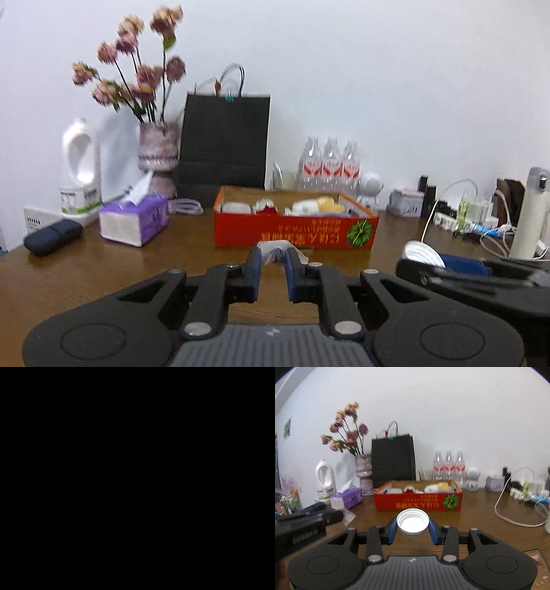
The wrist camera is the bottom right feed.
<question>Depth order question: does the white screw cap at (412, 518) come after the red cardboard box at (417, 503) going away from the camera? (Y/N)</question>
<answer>N.</answer>
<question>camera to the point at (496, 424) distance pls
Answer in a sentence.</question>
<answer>From the viewpoint of this photo, the point at (496, 424) is 58.0 cm away.</answer>
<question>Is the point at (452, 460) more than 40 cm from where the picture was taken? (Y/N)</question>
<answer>Y.</answer>
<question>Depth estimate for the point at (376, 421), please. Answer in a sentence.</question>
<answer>From where the picture was taken, the point at (376, 421) is about 75.9 cm away.</answer>
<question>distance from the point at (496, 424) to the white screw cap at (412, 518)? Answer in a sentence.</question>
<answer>The estimated distance from the white screw cap at (412, 518) to the point at (496, 424) is 80.1 cm.</answer>
